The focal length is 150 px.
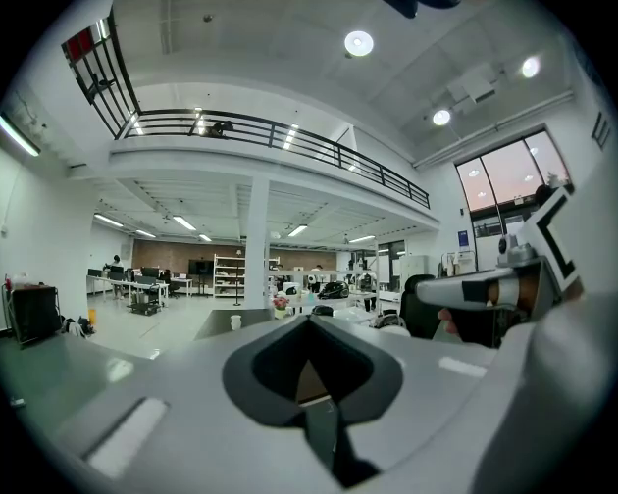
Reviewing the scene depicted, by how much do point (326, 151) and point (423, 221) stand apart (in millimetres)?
3124

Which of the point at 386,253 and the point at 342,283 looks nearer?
the point at 342,283

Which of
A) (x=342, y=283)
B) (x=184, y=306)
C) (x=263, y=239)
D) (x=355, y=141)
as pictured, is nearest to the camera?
(x=263, y=239)

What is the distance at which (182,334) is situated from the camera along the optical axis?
7.294 feet

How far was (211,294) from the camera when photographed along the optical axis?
5.647 m

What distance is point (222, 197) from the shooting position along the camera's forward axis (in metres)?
2.665

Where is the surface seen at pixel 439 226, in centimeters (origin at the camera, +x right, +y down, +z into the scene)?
(436.5, -67.1, 397.4)

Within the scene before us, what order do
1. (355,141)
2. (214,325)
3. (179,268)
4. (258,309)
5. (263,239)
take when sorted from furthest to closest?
(179,268) > (355,141) > (263,239) > (258,309) > (214,325)

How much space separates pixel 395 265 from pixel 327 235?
321.6 centimetres

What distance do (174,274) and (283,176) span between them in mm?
6709

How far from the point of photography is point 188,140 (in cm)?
128.5

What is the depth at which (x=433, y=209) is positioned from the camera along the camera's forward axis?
13.769 feet

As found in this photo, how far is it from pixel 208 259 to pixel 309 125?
21.820 feet

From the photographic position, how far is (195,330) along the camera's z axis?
252.8cm

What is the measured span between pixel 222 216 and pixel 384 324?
4215mm

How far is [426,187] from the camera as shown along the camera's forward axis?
172.37 inches

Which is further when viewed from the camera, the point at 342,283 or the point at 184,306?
the point at 184,306

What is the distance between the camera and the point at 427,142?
3931mm

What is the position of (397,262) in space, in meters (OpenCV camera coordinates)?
(3.748, 0.643, 5.692)

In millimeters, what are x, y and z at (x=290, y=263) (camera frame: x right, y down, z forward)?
(-858, 767, 6908)

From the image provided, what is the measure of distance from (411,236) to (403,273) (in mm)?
1487

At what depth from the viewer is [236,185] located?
6.832 ft

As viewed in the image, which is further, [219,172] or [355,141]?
[355,141]
